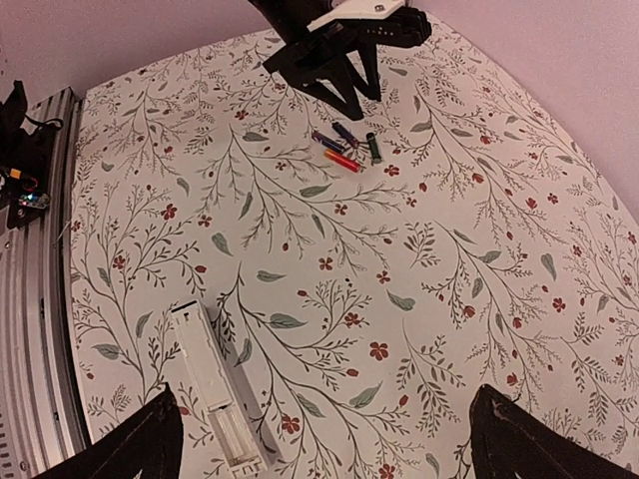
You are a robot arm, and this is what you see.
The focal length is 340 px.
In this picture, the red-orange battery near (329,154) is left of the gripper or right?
right
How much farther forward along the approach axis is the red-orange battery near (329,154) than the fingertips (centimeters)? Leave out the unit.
31.4
